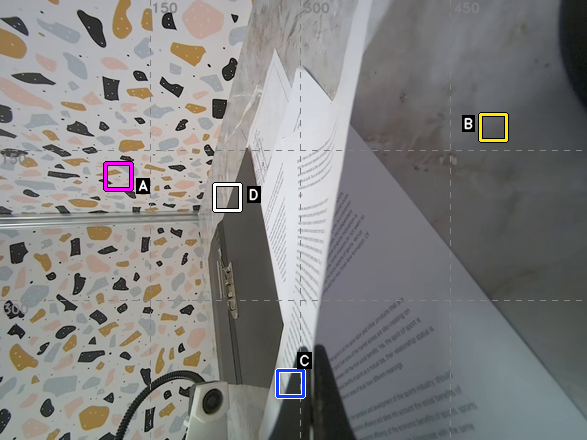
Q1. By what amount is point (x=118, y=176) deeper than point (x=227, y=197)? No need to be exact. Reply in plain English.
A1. The distance from the camera to point (x=118, y=176) exceeds that to point (x=227, y=197) by 8 in.

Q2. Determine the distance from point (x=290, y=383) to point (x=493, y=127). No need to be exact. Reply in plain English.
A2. The distance from point (x=290, y=383) to point (x=493, y=127) is 5 in.

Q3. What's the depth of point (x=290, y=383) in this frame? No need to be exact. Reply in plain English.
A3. Relative to the camera, point (x=290, y=383) sits at a depth of 3 in.

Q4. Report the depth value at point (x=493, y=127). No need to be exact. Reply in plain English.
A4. Point (x=493, y=127) has a depth from the camera of 4 in.

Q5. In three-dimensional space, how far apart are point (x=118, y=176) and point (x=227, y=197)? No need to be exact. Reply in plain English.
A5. Taking depth into account, point (x=118, y=176) and point (x=227, y=197) are 16 in apart.

